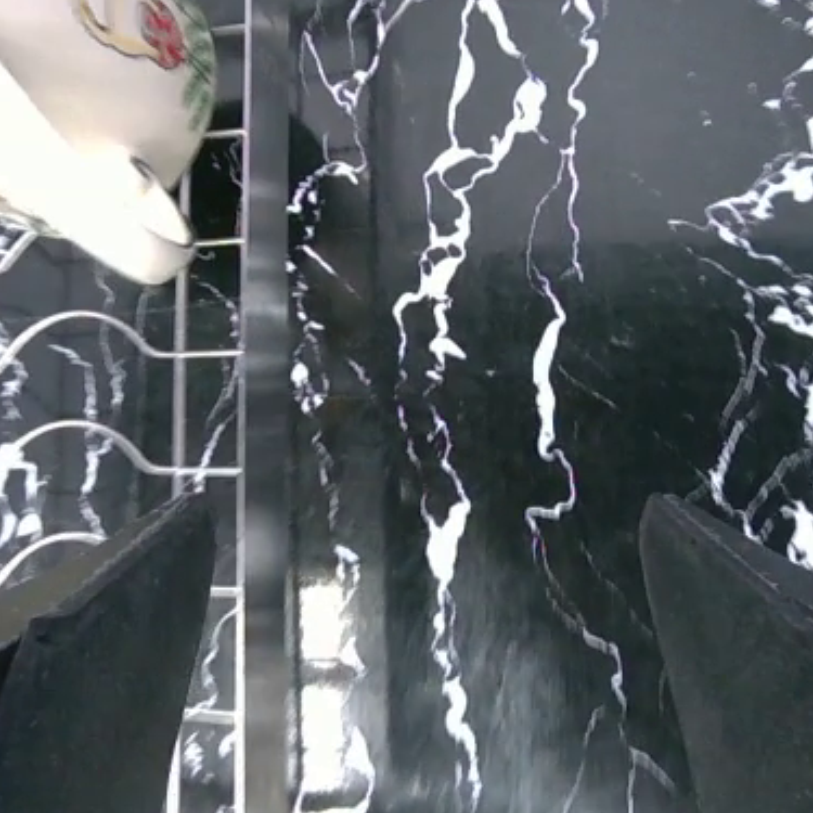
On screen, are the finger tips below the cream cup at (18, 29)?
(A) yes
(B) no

(A)

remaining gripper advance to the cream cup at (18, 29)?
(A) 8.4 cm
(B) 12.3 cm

(B)

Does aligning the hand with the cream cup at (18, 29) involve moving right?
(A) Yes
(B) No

(B)

